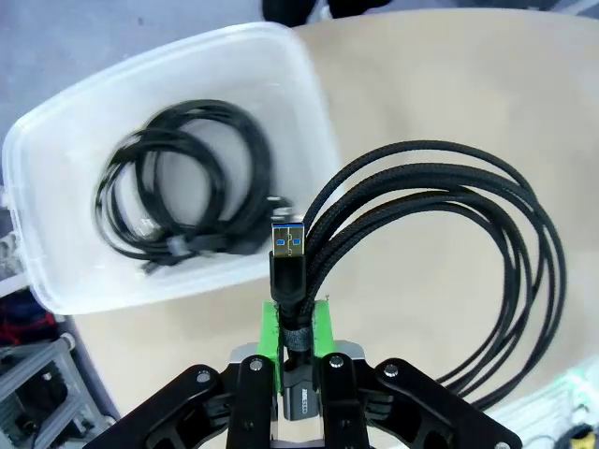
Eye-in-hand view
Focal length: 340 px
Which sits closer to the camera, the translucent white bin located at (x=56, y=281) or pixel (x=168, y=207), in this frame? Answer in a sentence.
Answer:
Depth-wise, of the translucent white bin located at (x=56, y=281) and pixel (x=168, y=207), the nearer is the translucent white bin located at (x=56, y=281).
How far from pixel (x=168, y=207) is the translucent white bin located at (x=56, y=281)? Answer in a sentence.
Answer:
The distance of the translucent white bin located at (x=56, y=281) from pixel (x=168, y=207) is about 0.155 m.
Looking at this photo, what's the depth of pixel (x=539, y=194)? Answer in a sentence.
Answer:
In camera coordinates, pixel (x=539, y=194) has a depth of 0.385 m.
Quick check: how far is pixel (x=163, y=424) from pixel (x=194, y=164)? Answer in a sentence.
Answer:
In the real scene, pixel (x=163, y=424) and pixel (x=194, y=164) are separated by 0.325 m, point to point.
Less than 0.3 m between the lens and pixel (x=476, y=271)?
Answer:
no
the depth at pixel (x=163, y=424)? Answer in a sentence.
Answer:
The camera is separated from pixel (x=163, y=424) by 0.078 m.
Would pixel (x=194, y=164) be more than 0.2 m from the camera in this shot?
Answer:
yes
